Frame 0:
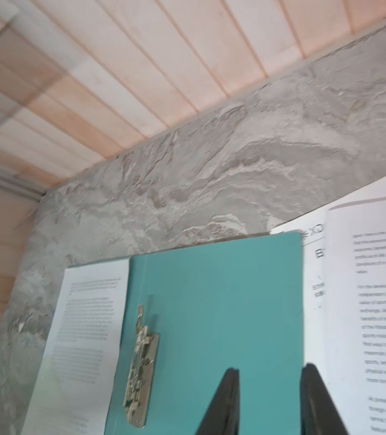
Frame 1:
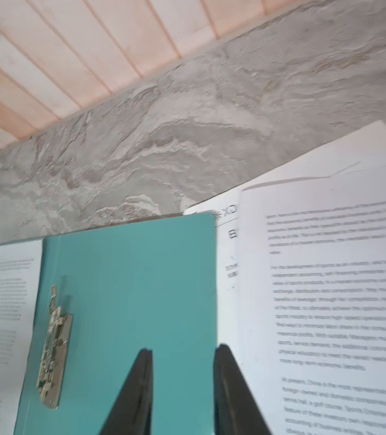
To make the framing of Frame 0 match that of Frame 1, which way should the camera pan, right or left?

right

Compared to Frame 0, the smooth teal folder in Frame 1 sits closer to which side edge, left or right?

left

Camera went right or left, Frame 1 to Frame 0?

left

